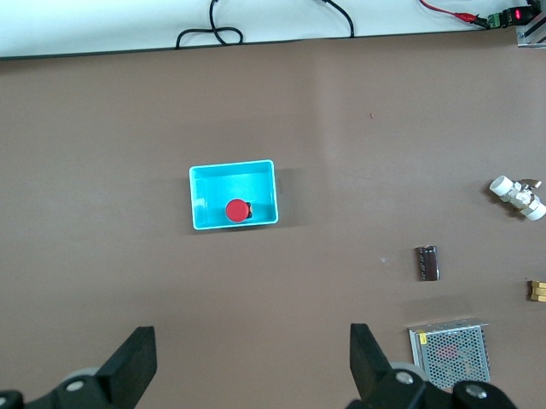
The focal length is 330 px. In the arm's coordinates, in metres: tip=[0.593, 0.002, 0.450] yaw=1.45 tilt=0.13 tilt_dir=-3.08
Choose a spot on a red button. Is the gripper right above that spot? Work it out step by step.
Red button: at (237, 210)
Spot straight below the gripper: (277, 251)
Error right in the image ≈ -0.063 m
Error up in the image ≈ 0.077 m
Image right, in the arm's axes = (cos(yaw), sin(yaw)) = (cos(1.45), sin(1.45)) = (0.121, 0.993)
Image up, in the arm's axes = (-sin(yaw), cos(yaw)) = (-0.993, 0.121)
Move = error right · image right + error up · image up = -0.063 · (0.121, 0.993) + 0.077 · (-0.993, 0.121) = (-0.084, -0.053) m
New position = tip + move = (0.593, 0.002) + (-0.084, -0.053) = (0.509, -0.051) m
Distance to move = √((-0.084)² + (-0.053)²) = 0.099 m
Lined up (within 0.02 m)? 0.099 ≥ 0.02, so no
